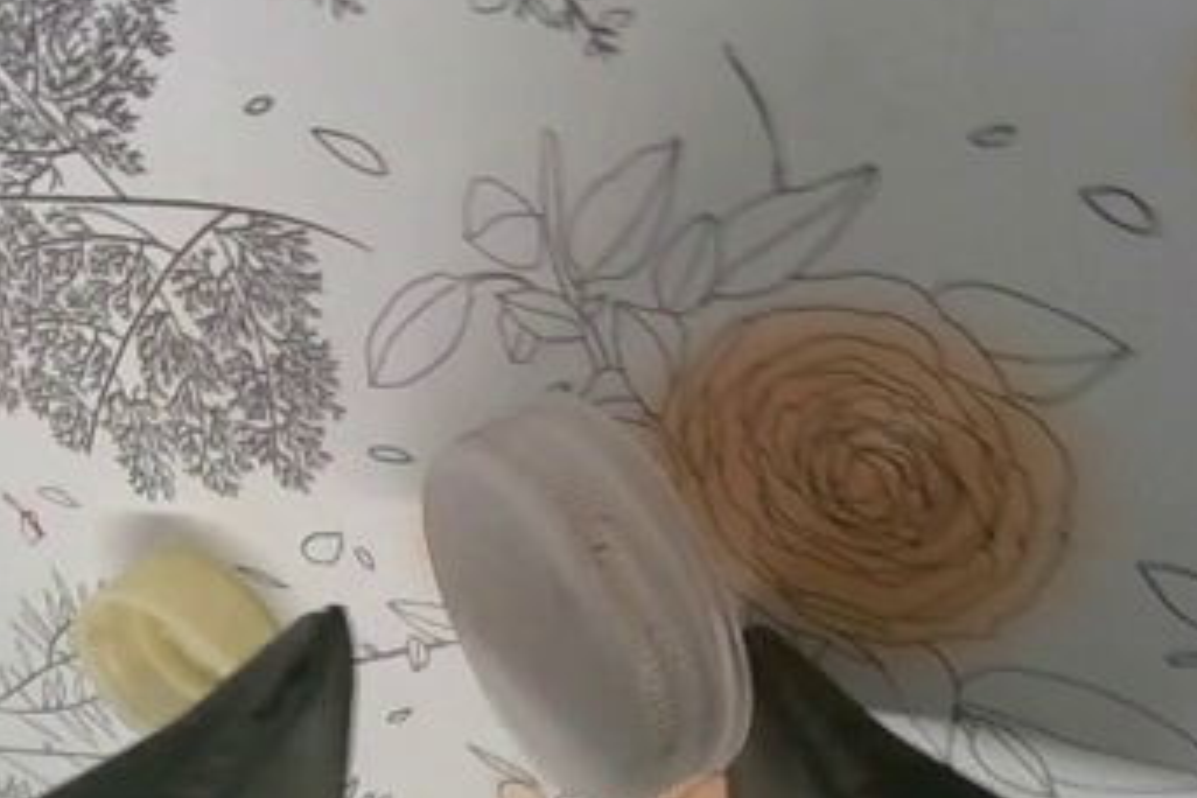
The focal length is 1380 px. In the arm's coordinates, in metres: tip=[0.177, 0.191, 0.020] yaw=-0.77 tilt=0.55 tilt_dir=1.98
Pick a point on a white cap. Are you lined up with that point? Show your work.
White cap: at (596, 617)
Spot straight below the gripper: (536, 647)
Offset right in the picture ≈ 0.012 m
Offset up in the picture ≈ 0.018 m
Picture right, in the arm's axes = (cos(yaw), sin(yaw)) = (cos(-0.77), sin(-0.77)) = (0.718, -0.696)
Picture up, in the arm's axes = (-sin(yaw), cos(yaw)) = (0.696, 0.718)
Move = offset right × picture right + offset up × picture up = 0.012 × (0.718, -0.696) + 0.018 × (0.696, 0.718) = (0.021, 0.005) m
Goal = tip + move = (0.177, 0.191) + (0.021, 0.005) = (0.198, 0.196) m
Length of the move = √(0.021² + 0.005²) = 0.022 m
Lined up (within 0.02 m)? 0.022 ≥ 0.02, so no
